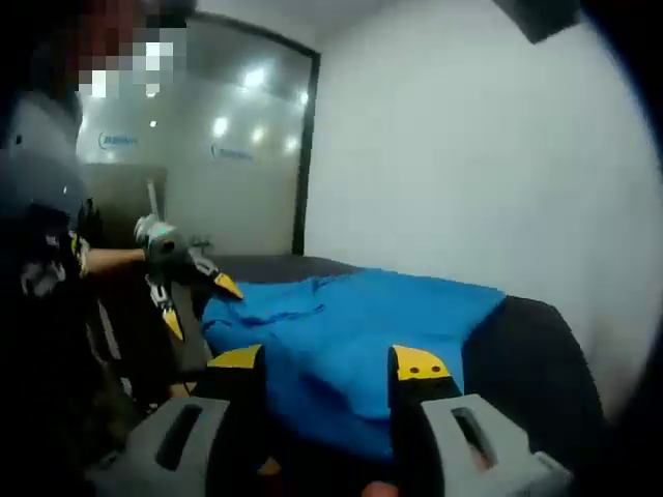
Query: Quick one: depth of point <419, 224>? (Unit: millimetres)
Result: 761 millimetres
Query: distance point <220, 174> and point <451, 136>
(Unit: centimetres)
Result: 105.2 centimetres
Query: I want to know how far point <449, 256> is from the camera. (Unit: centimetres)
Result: 67.2 centimetres
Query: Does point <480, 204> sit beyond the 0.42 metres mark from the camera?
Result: yes
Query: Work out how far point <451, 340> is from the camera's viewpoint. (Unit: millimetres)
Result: 244 millimetres
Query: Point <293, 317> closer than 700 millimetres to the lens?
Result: yes
